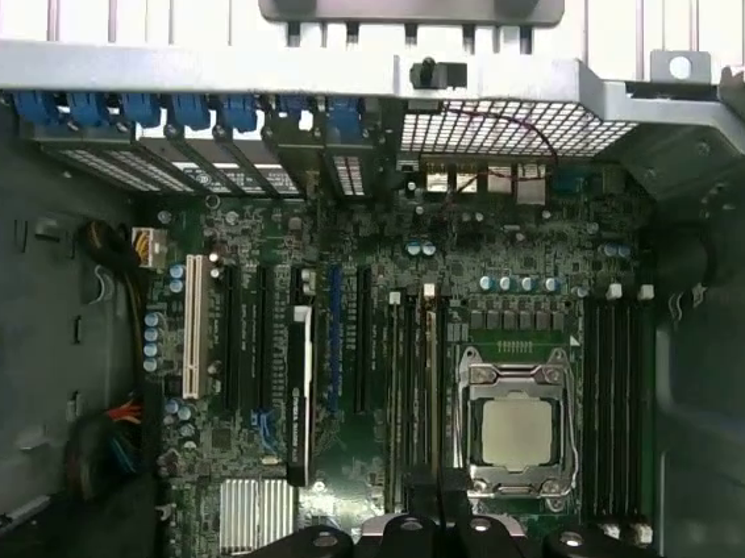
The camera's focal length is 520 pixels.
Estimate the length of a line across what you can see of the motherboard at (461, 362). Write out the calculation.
Physical size ≈ 29.8 cm
Opposite edges: (161, 390), (636, 346)
Size in the image = √((636 − 161)² + (390 − 346)²) = 477 px
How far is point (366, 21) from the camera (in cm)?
35.2
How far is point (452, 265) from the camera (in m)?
0.330
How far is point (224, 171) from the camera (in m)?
0.271
